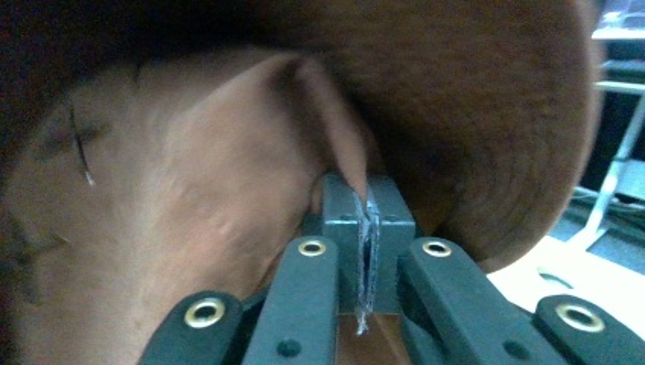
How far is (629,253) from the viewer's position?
4.591 feet

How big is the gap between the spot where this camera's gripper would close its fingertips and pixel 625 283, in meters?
0.50

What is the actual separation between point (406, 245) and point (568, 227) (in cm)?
188.1

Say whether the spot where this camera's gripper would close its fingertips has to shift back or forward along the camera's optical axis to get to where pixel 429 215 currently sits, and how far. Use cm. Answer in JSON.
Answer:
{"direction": "forward", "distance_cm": 2.5}

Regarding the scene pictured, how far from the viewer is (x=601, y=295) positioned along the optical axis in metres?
0.40

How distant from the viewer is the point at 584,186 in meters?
1.70

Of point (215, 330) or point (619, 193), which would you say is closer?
point (215, 330)

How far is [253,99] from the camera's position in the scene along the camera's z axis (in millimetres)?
116

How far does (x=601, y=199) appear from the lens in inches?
56.17

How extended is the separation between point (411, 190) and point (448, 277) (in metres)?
0.08

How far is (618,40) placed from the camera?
1.24 metres

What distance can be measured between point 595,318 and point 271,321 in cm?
5.5

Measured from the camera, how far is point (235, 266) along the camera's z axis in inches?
3.91

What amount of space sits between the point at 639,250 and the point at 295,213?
75.22 inches

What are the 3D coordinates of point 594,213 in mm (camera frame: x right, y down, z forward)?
(1206, 140, 1454)

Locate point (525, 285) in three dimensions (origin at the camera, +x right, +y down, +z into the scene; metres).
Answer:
(0.258, 0.131, 0.417)

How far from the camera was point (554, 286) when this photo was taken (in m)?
0.41

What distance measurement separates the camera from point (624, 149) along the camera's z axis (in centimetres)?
132.4

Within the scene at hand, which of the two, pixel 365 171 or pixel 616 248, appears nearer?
pixel 365 171

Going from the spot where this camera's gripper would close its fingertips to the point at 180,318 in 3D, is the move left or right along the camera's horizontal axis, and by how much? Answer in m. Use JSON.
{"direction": "left", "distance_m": 0.034}

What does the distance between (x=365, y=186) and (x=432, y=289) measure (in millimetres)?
51

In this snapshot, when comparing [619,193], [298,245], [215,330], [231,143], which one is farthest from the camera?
[619,193]

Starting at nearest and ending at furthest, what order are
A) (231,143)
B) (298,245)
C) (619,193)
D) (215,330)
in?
1. (215,330)
2. (298,245)
3. (231,143)
4. (619,193)

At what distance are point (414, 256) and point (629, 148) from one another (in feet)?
5.71

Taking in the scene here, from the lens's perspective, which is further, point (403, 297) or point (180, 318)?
point (403, 297)

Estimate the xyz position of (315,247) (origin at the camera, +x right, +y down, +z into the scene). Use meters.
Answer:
(-0.001, 0.015, 0.077)

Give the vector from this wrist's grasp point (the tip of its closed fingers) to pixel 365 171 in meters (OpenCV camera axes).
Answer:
(0.007, -0.011, 0.009)
